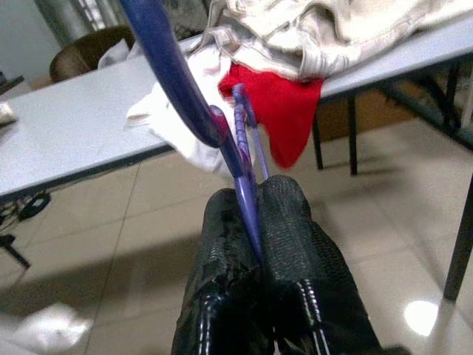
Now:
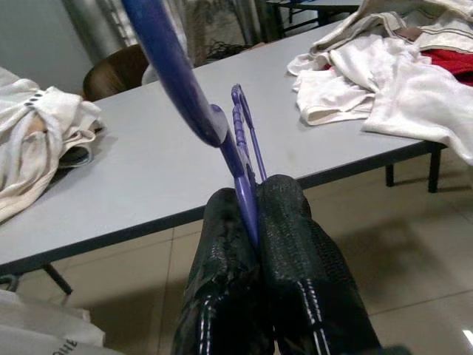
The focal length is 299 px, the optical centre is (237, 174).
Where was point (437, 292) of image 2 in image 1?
hidden
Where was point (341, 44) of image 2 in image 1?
[197, 51]
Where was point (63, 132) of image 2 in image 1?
out of view
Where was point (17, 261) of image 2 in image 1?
out of view
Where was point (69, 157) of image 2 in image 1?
out of view
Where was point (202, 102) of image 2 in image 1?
on the gripper
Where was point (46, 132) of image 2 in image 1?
out of view
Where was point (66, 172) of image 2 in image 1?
out of view
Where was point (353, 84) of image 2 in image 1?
hidden
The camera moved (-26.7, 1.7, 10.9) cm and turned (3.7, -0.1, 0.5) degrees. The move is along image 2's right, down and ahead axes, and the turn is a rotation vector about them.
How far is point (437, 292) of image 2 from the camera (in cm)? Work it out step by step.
In image 1: hidden, so can't triangulate
Depth ≈ 86.8 cm
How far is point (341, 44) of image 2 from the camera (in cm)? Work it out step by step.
In image 1: (197, 51)
Lens distortion: small
Without the rotation = (197, 51) rotated by (-3.7, 0.1, -0.5) degrees = (198, 73)
Parallax in x = 198 - 341 = -143 px
Pixels from centre = 198 - 237 = -39 px
Depth = (focal length * move right - pixels from centre * move ahead) / parallax = (299 * (-26.7) - (-39) * 10.9) / (-143) = (-7983.3 - (-425.1)) / (-143) = -7558.2 / (-143) = 52.9 cm
